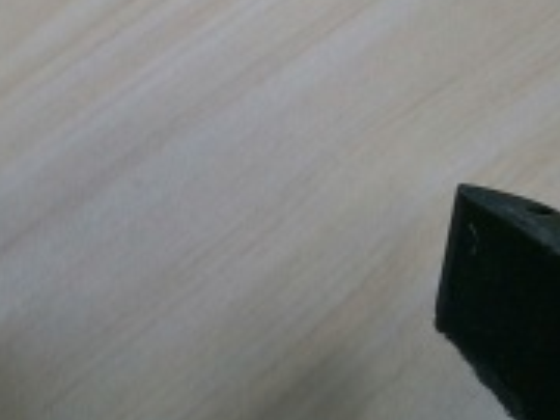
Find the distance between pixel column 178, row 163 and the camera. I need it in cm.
13.5
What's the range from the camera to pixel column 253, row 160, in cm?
13.8
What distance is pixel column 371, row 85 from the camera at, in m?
0.152
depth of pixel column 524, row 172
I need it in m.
0.149
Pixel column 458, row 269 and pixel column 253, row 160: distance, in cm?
5.2
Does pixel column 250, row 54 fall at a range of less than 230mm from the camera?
Yep
